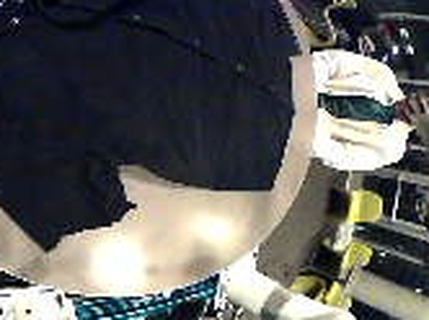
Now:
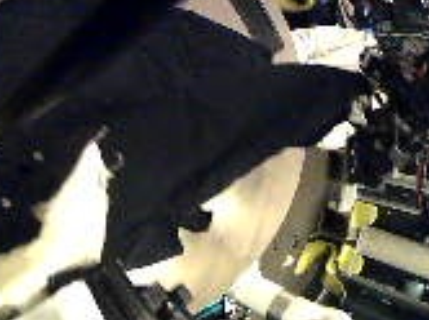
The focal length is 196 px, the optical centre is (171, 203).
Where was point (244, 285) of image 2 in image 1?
[238, 278]
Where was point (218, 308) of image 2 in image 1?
[207, 301]
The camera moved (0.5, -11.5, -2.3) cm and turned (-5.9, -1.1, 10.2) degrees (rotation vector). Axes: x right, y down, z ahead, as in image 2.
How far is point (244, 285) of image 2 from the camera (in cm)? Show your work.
Match in image 1: (238, 278)
Lens distortion: too large to triangulate
Estimated depth: about 47.7 cm
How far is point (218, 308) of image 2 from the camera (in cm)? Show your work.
Match in image 1: (207, 301)
Lens distortion: too large to triangulate
Estimated depth: about 49.6 cm
